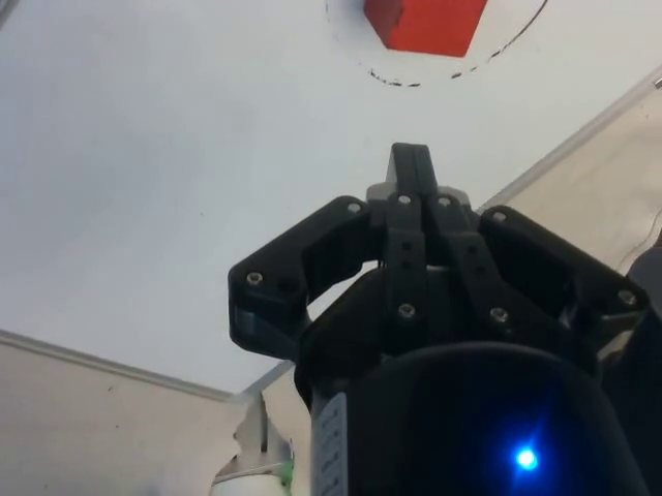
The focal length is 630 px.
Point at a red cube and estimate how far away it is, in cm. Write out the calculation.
Location: (426, 26)
Endpoints: (374, 28), (476, 28)
Apparent size = 476 − 374 = 102 px
True size ≈ 5.6 cm
Distance = focal length × true size ÷ apparent size = 630 × 5.6 ÷ 102 = 34.6 cm
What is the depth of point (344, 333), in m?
0.144
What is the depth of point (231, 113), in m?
0.417
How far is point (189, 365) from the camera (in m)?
0.622
